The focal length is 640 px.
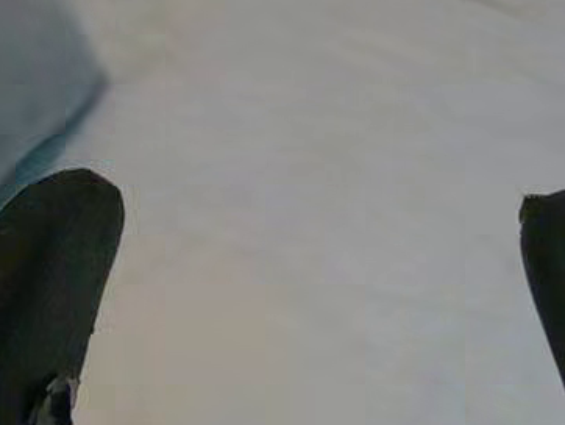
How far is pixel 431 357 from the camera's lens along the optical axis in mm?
328

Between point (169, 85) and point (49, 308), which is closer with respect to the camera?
point (49, 308)

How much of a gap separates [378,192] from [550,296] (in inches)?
12.82

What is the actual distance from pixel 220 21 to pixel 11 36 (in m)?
0.257

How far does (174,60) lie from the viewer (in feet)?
1.825

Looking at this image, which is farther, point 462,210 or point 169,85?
point 169,85

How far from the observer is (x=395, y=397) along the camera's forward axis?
31.2 centimetres

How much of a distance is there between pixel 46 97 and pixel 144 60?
0.144 metres

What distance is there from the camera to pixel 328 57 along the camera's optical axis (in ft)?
1.817

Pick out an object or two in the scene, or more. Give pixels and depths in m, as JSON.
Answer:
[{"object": "white sheet", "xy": [390, 52], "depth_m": 0.558}]

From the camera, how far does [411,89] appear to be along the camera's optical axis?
511 millimetres

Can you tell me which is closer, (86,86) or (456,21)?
(86,86)

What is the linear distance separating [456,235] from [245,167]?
14.7 cm

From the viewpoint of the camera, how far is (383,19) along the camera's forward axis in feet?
1.986

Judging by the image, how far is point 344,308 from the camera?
1.150ft

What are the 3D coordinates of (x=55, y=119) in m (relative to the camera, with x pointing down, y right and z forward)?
(-0.066, -0.161, 0.447)

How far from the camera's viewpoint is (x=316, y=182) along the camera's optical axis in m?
0.427

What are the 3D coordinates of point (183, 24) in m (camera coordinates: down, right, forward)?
(-0.184, -0.096, 0.610)
